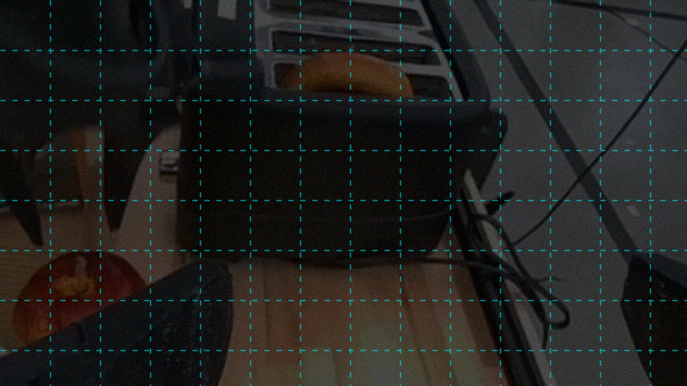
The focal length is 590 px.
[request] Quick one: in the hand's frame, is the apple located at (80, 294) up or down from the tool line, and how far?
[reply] Jog 129 mm down.
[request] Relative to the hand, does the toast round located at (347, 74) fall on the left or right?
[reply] That's left.
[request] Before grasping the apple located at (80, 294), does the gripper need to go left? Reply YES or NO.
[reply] YES
